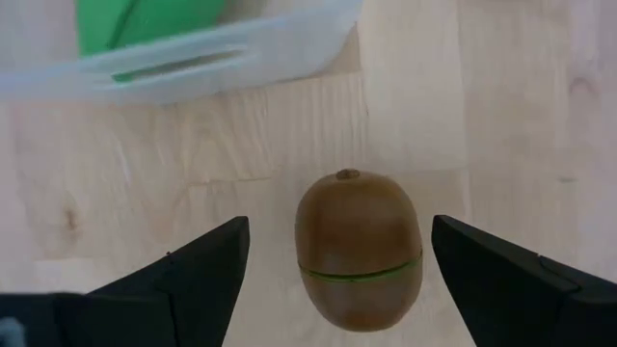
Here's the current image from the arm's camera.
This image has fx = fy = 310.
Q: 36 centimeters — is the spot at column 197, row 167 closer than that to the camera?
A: yep
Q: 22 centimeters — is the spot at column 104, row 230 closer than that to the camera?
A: yep
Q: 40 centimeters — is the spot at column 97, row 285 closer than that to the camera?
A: yep
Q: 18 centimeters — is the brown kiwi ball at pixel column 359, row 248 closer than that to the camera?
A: yep
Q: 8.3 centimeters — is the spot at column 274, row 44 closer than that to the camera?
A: nope
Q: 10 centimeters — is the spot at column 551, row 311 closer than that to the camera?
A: yep
